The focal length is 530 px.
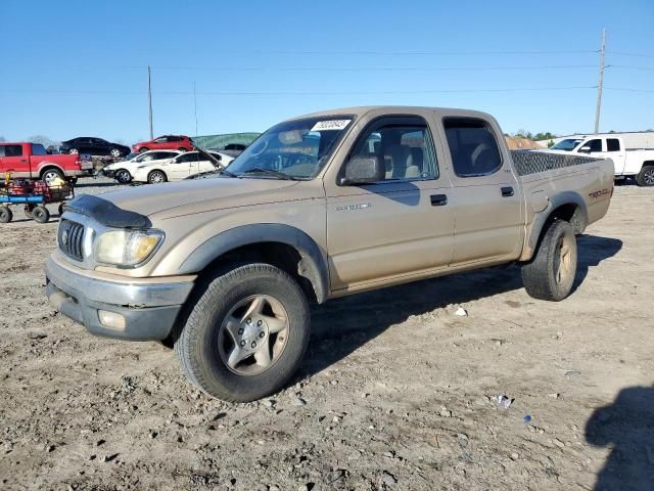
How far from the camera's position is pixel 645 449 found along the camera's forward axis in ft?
9.20

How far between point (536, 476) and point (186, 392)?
2.17 m

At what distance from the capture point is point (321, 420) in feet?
10.3

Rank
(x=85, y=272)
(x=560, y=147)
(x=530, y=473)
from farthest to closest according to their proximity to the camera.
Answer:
(x=560, y=147) > (x=85, y=272) > (x=530, y=473)

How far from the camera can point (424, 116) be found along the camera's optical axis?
4.44 metres

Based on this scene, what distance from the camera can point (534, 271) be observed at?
5.33 metres

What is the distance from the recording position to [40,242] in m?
9.27

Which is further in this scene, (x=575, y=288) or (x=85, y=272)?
(x=575, y=288)

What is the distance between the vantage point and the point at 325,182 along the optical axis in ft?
12.1

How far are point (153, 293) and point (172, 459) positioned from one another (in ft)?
2.94

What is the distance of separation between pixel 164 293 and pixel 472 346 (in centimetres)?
256

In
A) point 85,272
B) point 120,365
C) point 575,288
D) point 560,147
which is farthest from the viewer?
point 560,147

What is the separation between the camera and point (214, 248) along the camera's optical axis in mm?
3129

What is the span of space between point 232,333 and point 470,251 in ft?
7.47

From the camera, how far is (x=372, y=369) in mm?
3857

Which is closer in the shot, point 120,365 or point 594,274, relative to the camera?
point 120,365

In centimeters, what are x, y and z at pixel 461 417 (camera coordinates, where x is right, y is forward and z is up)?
(81, 318, -104)

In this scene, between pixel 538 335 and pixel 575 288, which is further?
pixel 575 288

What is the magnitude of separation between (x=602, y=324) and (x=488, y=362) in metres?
1.53

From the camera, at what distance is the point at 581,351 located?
420 cm

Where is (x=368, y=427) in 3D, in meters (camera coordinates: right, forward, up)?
(0.24, 3.07, -1.06)

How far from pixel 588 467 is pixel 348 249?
194 cm

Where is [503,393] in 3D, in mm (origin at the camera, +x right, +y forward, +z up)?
(1165, 3490, -976)
